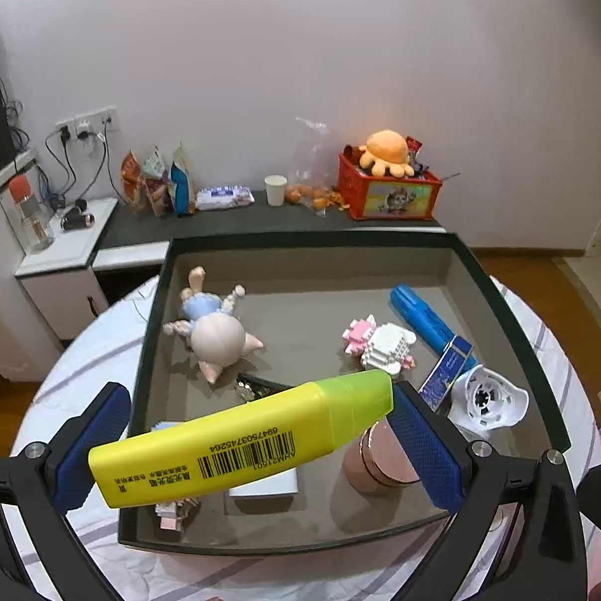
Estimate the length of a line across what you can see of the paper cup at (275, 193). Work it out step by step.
True span ≈ 11.0 cm
Edges: (275, 174), (275, 206)
Span in pixels = 206 - 174 = 32 px
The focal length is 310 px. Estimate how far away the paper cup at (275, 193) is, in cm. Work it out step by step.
Distance from the camera = focal length · true span / span in pixels = 310 · 11.0 / 32 = 106.6 cm
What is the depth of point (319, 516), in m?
0.151
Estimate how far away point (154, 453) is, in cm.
7.5
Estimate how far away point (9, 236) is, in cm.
74.3
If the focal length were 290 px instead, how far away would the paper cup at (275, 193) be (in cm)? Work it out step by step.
Distance from the camera = focal length · true span / span in pixels = 290 · 11.0 / 32 = 99.7 cm
